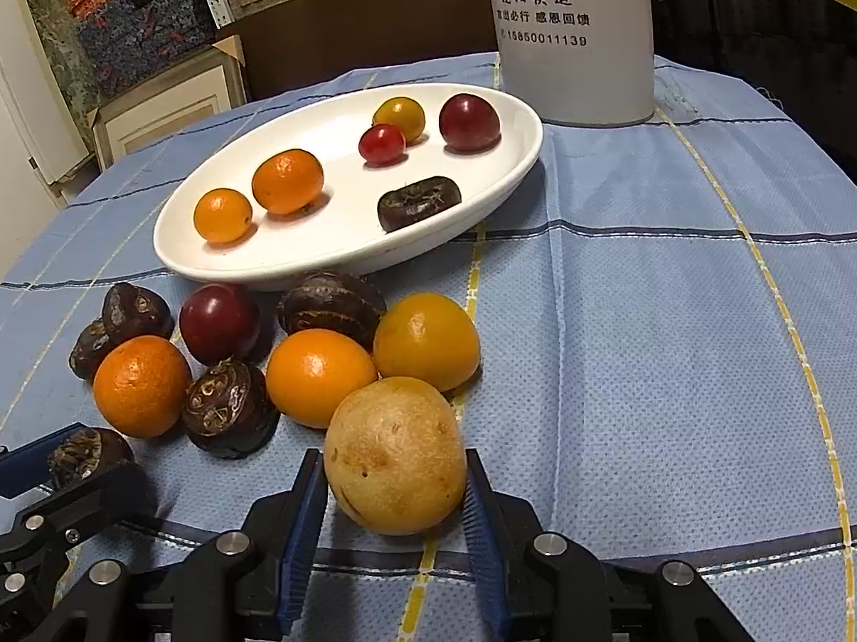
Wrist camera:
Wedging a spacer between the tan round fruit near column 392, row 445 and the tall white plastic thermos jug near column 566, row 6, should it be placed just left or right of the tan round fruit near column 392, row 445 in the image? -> right
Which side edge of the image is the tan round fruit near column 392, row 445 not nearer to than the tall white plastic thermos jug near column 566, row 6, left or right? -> right
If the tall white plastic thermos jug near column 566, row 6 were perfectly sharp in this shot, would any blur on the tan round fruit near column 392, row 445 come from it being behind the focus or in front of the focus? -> in front of the focus
